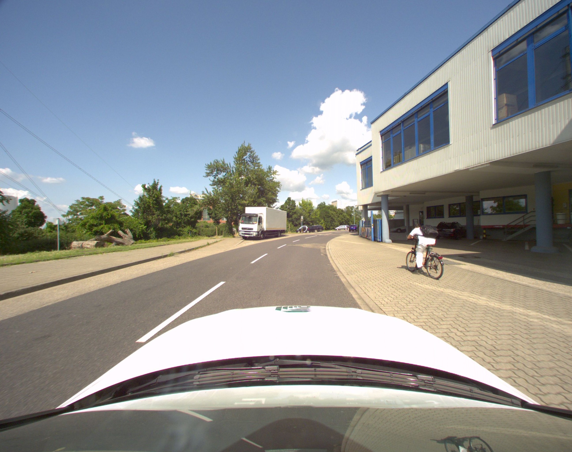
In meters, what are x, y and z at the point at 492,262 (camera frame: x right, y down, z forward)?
(7.97, 1.48, 8.41)

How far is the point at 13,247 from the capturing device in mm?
18443

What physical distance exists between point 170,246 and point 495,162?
1922 cm

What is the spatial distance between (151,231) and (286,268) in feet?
105

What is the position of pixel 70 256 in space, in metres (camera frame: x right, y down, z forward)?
(-9.78, 1.39, 9.54)

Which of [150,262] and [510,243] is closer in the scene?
[150,262]

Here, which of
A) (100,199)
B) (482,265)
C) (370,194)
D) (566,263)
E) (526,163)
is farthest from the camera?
(100,199)

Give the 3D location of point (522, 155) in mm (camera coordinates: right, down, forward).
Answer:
(10035, -2952, 9240)

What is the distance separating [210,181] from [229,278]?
25684 millimetres

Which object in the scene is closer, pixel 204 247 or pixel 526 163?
pixel 526 163

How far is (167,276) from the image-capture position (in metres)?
6.50

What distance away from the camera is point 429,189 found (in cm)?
1736

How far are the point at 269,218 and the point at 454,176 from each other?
16890 mm

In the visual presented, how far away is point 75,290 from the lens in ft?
16.7

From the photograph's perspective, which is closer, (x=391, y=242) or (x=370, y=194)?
(x=391, y=242)

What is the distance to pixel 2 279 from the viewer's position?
5.47 metres

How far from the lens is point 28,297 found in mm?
4648

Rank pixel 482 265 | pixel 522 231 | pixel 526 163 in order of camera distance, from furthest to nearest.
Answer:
pixel 522 231, pixel 526 163, pixel 482 265

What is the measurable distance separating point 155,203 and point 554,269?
1522 inches

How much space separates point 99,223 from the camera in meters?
26.0

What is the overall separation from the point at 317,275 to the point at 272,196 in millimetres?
23664

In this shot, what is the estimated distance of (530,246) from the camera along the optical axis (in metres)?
13.9

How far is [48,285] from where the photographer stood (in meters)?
5.32
